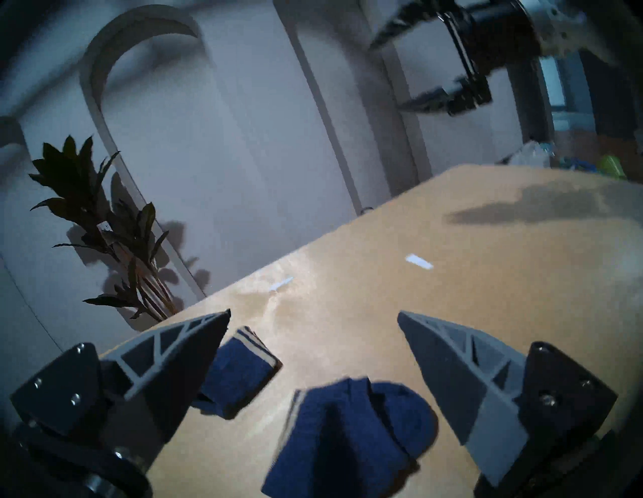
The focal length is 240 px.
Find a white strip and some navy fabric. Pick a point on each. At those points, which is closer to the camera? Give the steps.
White strip: at (412, 258), depth ≈ 33.0 cm
Navy fabric: at (242, 367), depth ≈ 24.4 cm
Compare the depths: 24.4 < 33.0
Closer: navy fabric
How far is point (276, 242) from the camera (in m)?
1.90
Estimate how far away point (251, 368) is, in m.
0.24
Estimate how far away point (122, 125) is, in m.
1.35
